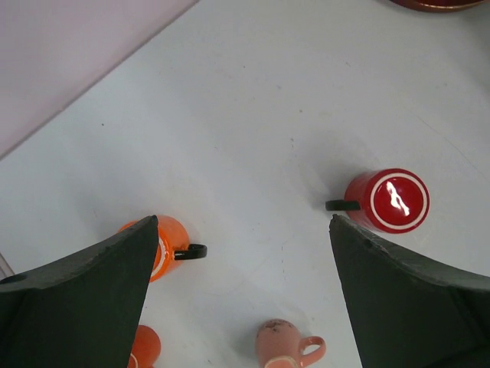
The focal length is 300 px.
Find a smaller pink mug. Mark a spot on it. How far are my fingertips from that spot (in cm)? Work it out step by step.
Where the fingertips would meet: pixel (243, 222), depth ≈ 14.9 cm
Smaller pink mug: pixel (279, 344), depth ≈ 38.6 cm
Ahead = object depth - fingertip depth = 38.6 - 14.9 = 23.7 cm
Right of the fingertips ≈ 4.4 cm
Down from the fingertips ≈ 18.7 cm
Straight-line distance = √(ahead² + right² + down²) = √(23.7² + 4.4² + 18.7²) = 30.5 cm
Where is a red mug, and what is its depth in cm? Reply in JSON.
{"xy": [387, 201], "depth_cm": 36.9}
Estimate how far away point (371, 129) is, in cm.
45.8
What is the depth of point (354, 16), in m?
0.469
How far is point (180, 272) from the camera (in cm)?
46.2
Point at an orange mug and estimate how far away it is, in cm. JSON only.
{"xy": [176, 248], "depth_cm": 40.1}
